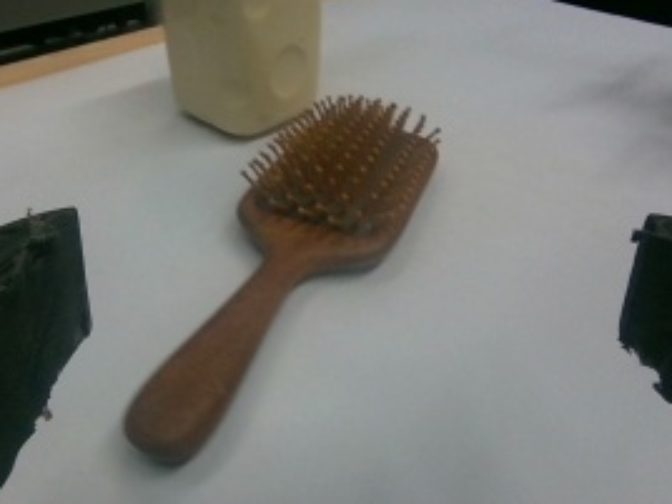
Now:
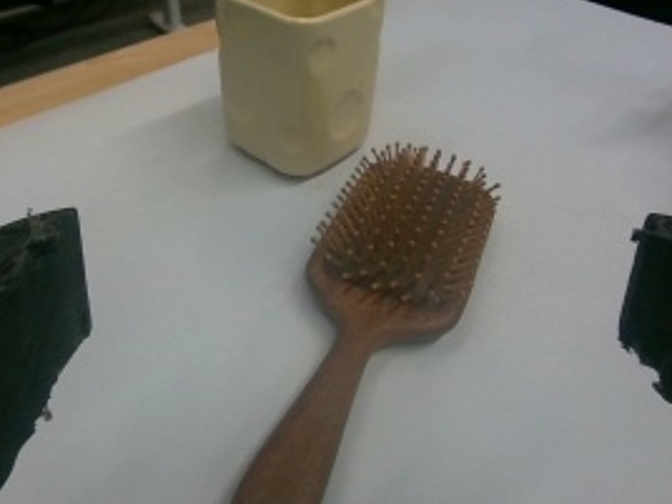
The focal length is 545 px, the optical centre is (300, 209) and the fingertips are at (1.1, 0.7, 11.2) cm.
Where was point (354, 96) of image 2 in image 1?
[296, 52]
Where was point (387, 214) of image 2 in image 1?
[317, 144]
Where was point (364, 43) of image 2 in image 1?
out of view
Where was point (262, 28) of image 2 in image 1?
out of view
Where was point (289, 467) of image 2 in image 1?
[194, 370]
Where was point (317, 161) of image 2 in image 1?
[261, 118]
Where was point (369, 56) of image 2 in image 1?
[310, 13]
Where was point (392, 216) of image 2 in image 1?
[322, 146]
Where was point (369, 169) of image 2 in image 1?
[306, 114]
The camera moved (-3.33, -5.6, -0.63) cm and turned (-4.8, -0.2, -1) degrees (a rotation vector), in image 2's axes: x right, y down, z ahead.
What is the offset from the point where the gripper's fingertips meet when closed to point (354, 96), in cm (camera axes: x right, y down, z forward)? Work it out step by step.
Same point in image 1: (296, 52)
Lens distortion: small
Corrected for the turn = (296, 52) rotated by (4.8, 0.2, 1) degrees = (301, 1)
Shift in y = 1 - 96 = -95 px
Pixels from centre = 1 - 209 = -208 px
Depth = (focal length * move down - pixels from centre * move ahead) / shift = (545 * (-5.6) - (-208) * (-0.63)) / (-95) = (-3052 - 131.04) / (-95) = -3183.04 / (-95) = 33.5 cm
Right of the camera = (x - centre x) * depth / focal length = (354 - 300) * 33.5 / 545 = 3.3 cm
Down from the camera = (y - centre y) * depth / focal length = (96 - 209) * 33.5 / 545 = -6.9 cm
From the fingertips = (right, down, depth) - fingertips = (3.3, -6.9, 33.5) - (1.1, 0.7, 11.2) = (2.2, -7.6, 22.3) cm
Between the fingers? no
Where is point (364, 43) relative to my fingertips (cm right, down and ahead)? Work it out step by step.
Same point in image 1: out of view, so can't triangulate
Depth ≈ 32.0 cm
Right of the camera = (x - centre x) * depth / focal length = (364 - 300) * 32.0 / 545 = 3.8 cm
Down from the camera = (y - centre y) * depth / focal length = (43 - 209) * 32.0 / 545 = -9.7 cm
From the fingertips = (right, down, depth) - fingertips = (3.8, -9.7, 32.0) - (1.1, 0.7, 11.2) = (2.7, -10.4, 20.8) cm
Between the fingers? no
